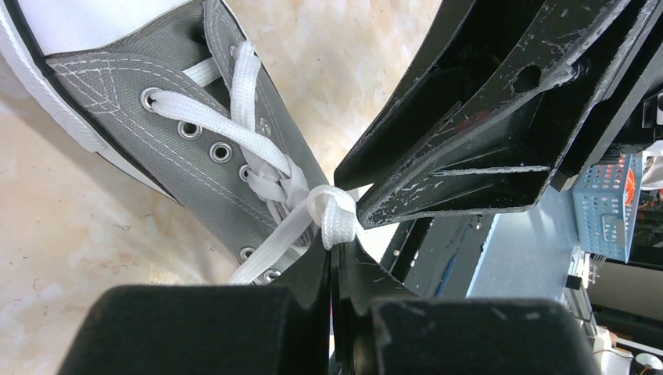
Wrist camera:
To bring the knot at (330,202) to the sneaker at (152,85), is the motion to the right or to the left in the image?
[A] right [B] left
B
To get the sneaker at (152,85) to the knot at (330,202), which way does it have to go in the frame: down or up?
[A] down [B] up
A
